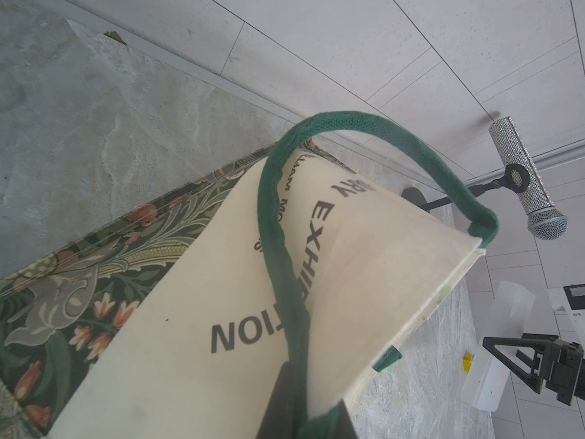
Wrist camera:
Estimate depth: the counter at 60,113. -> Depth: 24.2 cm.
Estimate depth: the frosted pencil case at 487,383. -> Depth: 38.9 cm.
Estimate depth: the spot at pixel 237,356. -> Depth: 11.8 cm.
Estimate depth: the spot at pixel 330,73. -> Depth: 38.4 cm.
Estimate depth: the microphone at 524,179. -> Depth: 41.7 cm.
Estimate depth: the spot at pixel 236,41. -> Depth: 33.5 cm.
